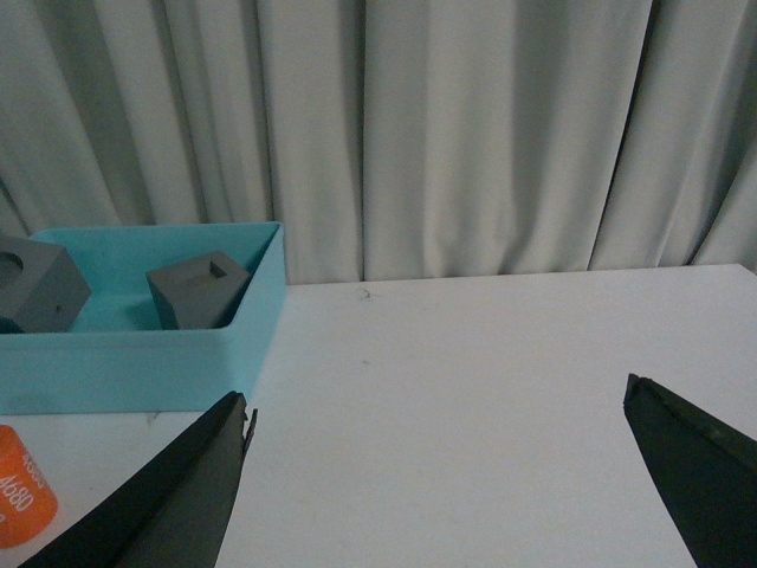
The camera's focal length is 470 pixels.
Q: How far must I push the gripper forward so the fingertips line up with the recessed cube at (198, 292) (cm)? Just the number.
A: 34.7
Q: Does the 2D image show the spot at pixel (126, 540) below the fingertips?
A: Yes.
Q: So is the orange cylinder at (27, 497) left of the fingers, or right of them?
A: left
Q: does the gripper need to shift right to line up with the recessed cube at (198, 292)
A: No.
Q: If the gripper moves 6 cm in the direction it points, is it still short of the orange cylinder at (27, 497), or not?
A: Yes.
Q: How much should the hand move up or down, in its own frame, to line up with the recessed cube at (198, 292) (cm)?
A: down 17.9
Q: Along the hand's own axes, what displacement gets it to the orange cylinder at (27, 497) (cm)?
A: left 26.3; down 23.0; forward 14.1
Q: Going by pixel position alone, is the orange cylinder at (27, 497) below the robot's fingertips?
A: Yes.
